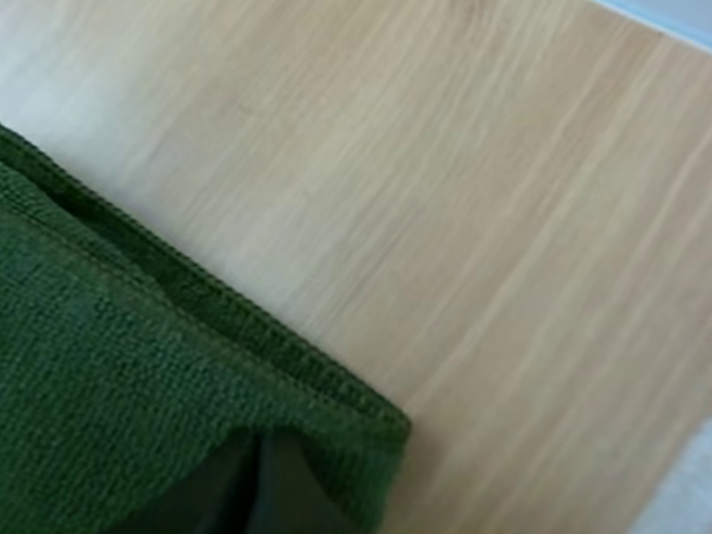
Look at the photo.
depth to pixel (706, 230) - 13.3 cm
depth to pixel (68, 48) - 18.1 cm
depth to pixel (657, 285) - 13.2 cm
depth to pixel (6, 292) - 11.6 cm
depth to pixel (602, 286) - 13.3 cm
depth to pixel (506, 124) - 14.9 cm
